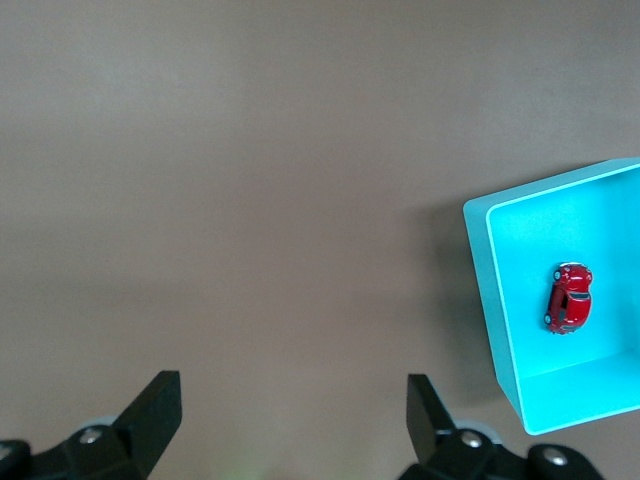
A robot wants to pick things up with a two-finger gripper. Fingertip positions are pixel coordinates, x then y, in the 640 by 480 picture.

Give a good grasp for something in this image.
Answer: [[545, 277], [592, 287]]

